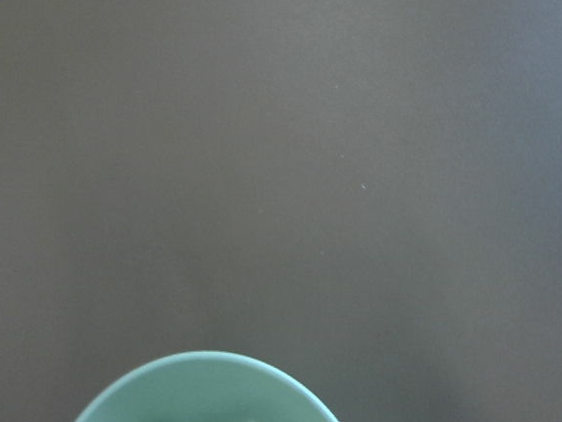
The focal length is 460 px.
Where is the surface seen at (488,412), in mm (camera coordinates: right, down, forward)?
(93, 91, 203)

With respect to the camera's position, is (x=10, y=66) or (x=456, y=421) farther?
(x=10, y=66)

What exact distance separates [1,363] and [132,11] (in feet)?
0.778

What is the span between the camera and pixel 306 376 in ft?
0.729

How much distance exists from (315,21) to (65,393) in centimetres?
25.9

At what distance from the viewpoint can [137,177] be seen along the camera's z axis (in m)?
0.275

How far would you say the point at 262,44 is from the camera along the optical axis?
289mm

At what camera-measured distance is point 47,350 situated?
0.826 feet

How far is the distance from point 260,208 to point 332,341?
0.266ft

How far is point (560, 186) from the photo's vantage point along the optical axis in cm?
22.8

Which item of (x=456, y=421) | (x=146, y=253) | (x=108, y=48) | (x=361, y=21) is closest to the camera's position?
(x=456, y=421)

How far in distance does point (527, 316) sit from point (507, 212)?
0.171 feet

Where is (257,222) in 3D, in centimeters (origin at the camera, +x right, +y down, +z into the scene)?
(-1.3, 0.6, 25.2)

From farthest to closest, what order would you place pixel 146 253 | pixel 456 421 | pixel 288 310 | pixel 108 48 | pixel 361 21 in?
pixel 108 48 → pixel 361 21 → pixel 146 253 → pixel 288 310 → pixel 456 421

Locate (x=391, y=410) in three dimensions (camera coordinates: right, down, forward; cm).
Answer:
(5.2, 9.3, 21.0)

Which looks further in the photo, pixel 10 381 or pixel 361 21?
pixel 361 21

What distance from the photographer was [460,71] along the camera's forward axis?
258 mm

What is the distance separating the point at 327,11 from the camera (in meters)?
0.288

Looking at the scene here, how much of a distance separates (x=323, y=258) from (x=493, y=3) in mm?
184

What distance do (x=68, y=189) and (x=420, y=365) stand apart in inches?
8.83

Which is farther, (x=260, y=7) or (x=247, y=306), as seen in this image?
(x=260, y=7)

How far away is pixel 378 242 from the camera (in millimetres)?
236

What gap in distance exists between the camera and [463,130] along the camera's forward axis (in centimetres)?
24.7
